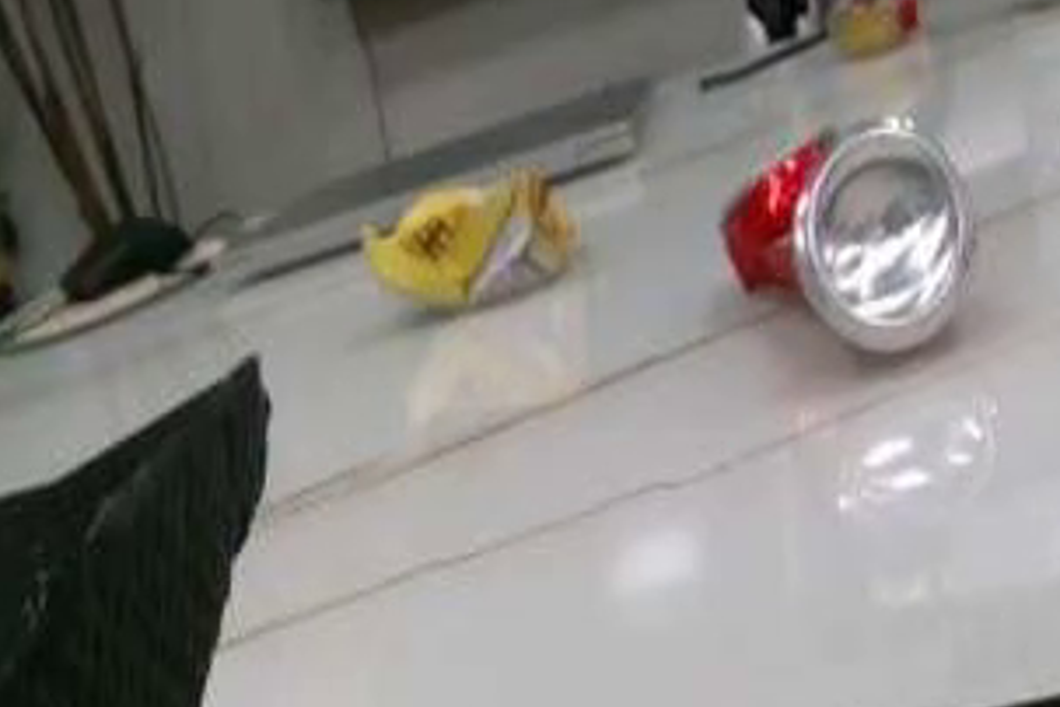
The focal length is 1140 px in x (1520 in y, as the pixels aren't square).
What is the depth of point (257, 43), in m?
2.700
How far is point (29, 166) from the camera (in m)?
2.817
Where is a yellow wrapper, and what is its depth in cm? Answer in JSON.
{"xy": [470, 246], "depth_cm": 55.4}
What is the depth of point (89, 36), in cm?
267.6
